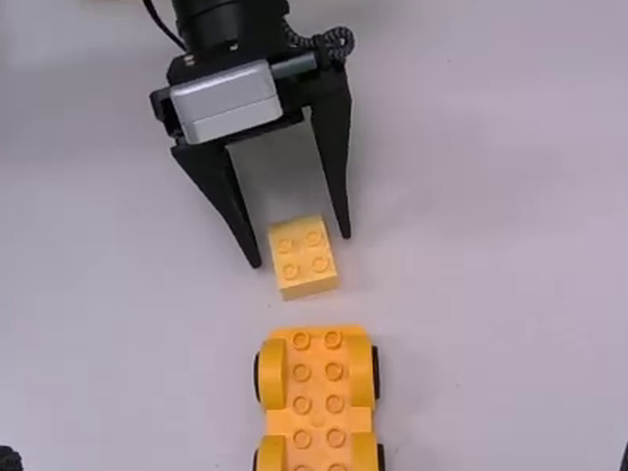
How far into the scene is the surface at (105, 168), counting from the camera (centimeters)? Return JSON. Answer: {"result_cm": 39.0}
How far into the scene is the surface at (627, 108), counting from the camera (centimeters)? Return JSON. Answer: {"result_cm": 37.1}
How far into the scene is the surface at (487, 208), counting from the camera (centimeters)? Return JSON. Answer: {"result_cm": 35.1}
How far into the scene is the surface at (249, 83), counting from the camera (centimeters)? Return JSON. Answer: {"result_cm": 25.3}
How far into the scene is the surface at (512, 310), counting from the camera (centimeters)? Return JSON. Answer: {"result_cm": 32.4}
How far into the scene is the surface at (105, 157), counting from the camera (centimeters)? Return JSON. Answer: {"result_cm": 39.4}
Estimate how far the surface at (512, 310) lies from the surface at (226, 108) in the physical scene. (Unit: centimeters) Return JSON. Answer: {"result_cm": 18.2}
